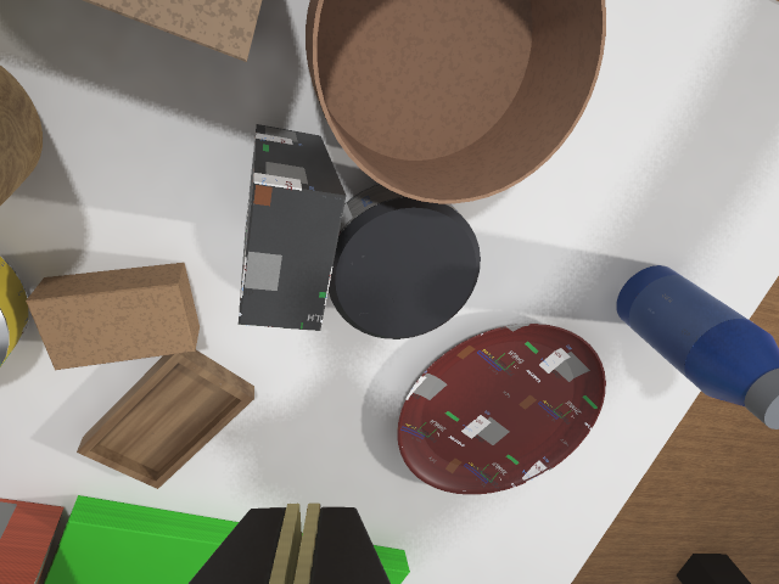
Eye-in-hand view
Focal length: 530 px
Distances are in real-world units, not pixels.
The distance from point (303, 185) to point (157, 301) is 126 millimeters.
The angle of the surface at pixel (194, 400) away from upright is 90°.
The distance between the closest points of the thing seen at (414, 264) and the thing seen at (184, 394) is 83 millimeters.
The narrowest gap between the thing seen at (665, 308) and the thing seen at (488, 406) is 28 millimeters.
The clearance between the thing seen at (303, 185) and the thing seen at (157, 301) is 37 millimeters.
